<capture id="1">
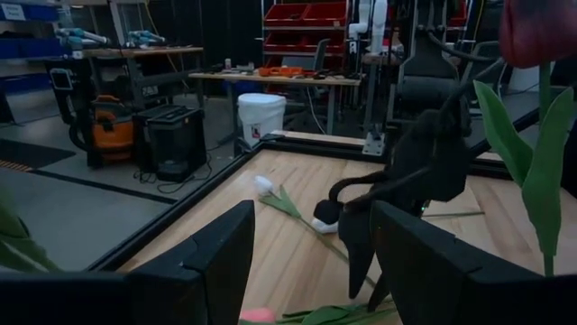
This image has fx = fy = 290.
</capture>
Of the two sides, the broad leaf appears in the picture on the right.
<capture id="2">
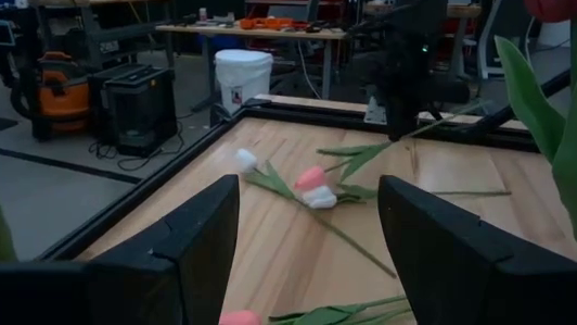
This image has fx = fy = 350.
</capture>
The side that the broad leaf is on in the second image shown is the right.
